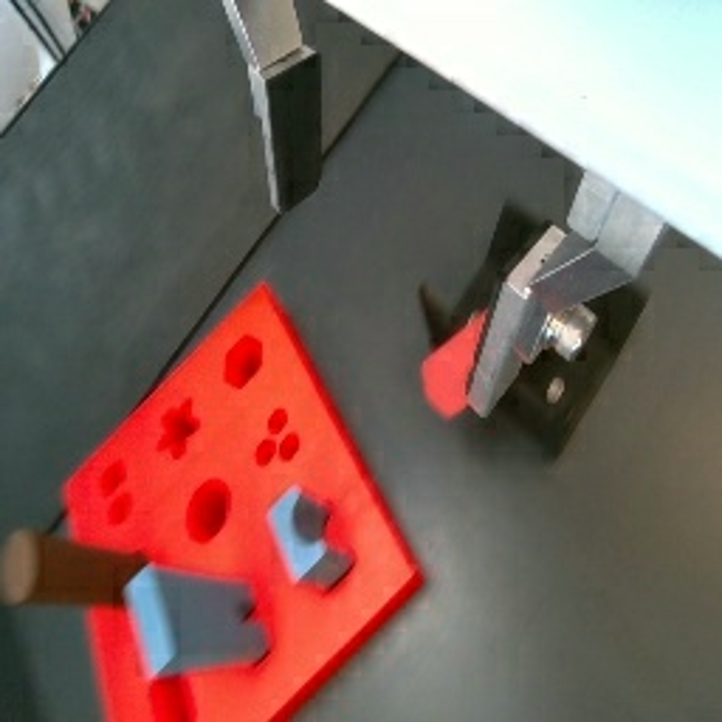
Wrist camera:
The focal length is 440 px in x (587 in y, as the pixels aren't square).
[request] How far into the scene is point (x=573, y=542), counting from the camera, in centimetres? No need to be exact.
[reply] Close to 31cm.
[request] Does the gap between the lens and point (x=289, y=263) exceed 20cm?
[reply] Yep.
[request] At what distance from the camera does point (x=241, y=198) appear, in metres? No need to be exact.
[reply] 0.46m, roughly.
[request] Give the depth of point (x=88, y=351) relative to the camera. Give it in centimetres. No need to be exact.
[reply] 44cm.
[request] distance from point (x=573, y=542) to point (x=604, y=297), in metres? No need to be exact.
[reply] That's roughly 0.14m.
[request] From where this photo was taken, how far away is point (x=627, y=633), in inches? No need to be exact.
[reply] Somewhere near 11in.
